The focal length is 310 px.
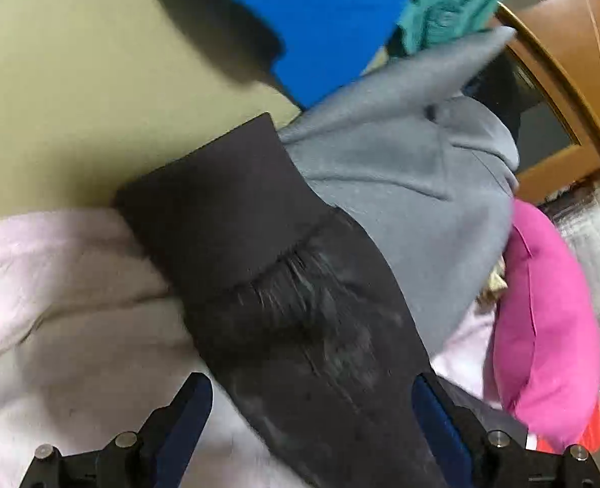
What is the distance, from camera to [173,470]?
60 mm

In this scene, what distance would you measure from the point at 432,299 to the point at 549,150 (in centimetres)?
51.7

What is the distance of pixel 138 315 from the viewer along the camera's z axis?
0.126 m

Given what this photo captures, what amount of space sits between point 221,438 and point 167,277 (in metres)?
0.084

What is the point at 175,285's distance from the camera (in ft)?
0.475

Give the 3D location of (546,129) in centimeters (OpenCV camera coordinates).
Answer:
(51.6, -27.4, 47.3)

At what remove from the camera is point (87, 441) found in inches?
3.17

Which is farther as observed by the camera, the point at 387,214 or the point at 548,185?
the point at 548,185

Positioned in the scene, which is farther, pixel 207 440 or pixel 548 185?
pixel 548 185

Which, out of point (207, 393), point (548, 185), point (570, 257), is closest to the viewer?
point (207, 393)

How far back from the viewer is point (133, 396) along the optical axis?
105 millimetres

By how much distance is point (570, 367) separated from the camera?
9.14 inches

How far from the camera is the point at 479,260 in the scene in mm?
314

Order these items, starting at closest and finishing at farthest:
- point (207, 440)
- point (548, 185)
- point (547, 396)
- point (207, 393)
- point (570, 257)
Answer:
point (207, 393)
point (207, 440)
point (547, 396)
point (570, 257)
point (548, 185)

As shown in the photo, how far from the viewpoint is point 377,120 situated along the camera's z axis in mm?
233

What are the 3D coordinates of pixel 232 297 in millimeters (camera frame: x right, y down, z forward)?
(-35, 27, 155)

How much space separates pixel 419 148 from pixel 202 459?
0.283m

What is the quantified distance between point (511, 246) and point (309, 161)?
323mm

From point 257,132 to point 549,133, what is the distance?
65.4cm

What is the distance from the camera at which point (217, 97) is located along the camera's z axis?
0.153m

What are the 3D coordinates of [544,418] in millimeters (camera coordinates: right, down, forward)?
(263, 174, 211)

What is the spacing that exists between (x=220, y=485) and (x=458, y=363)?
0.343 metres

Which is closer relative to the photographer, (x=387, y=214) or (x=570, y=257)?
(x=387, y=214)
